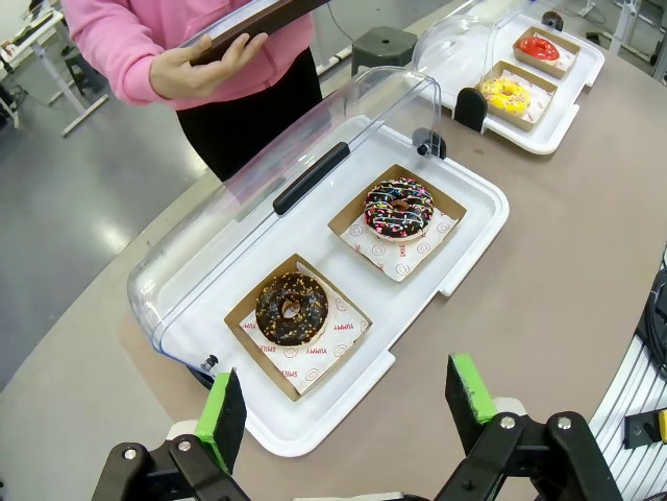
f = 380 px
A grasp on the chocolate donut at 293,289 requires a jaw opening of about 91 mm.
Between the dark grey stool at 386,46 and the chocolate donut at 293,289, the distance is 1499 mm.
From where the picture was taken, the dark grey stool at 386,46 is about 1542 mm away.
